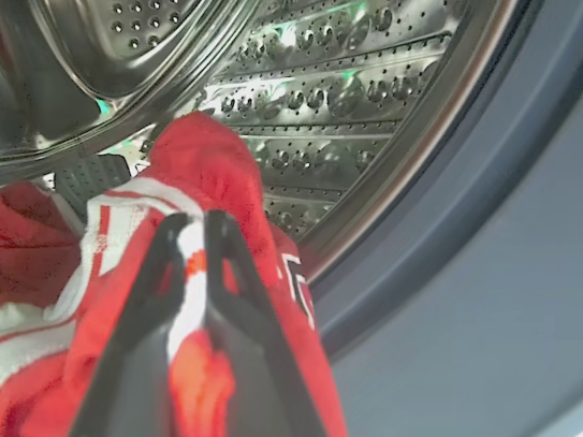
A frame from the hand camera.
**Tell me how far into the scene point (538, 362) sits, measured from the camera. (in cm)**
About 16.9 centimetres.

**nearer the camera? point (568, 428) or point (476, 159)**
Point (568, 428) is nearer.

**how far apart point (436, 391) and point (476, 159)
(in cm)**
roughly 8.1 centimetres

**need distance point (538, 362) to point (568, 428)
(in cm)**
Roughly 1.9 centimetres in a straight line.

**Camera distance of point (524, 251) (cm)?**
It's 17.7 centimetres away.

**How far is it from point (457, 257) over to point (524, 251) (cm)?**
My estimate is 2.4 centimetres.

**Check whether the distance from the camera to point (457, 257) is below 40 centimetres. True or false?**
true

